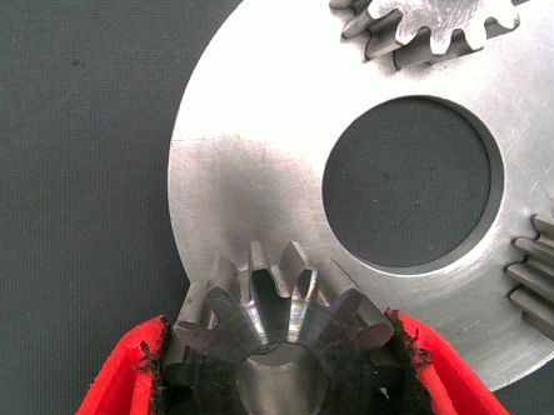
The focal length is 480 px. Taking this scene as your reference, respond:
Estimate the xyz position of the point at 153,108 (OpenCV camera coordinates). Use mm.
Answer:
(-35, -28, 135)

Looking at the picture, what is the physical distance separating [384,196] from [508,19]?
2.17 inches

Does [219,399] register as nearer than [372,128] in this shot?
Yes

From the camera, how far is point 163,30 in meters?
0.133

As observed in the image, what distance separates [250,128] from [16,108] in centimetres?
6.8

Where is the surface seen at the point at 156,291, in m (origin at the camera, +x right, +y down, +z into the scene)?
(-0.036, 0.026, 0.143)

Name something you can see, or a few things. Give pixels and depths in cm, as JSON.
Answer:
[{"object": "shiny round disc", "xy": [244, 173], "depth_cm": 13.6}, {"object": "planetary gear", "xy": [280, 379], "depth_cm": 8.8}]

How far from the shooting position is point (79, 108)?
13.4cm

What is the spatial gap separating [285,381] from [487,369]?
90 millimetres

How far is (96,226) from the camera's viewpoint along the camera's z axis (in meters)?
0.139

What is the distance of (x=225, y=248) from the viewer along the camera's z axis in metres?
0.139

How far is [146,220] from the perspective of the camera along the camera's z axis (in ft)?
0.458

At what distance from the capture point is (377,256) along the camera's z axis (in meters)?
0.147

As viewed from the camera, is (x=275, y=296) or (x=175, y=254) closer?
(x=275, y=296)

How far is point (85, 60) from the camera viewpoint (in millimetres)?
133

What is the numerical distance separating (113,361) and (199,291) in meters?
0.022

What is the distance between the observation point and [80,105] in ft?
0.440
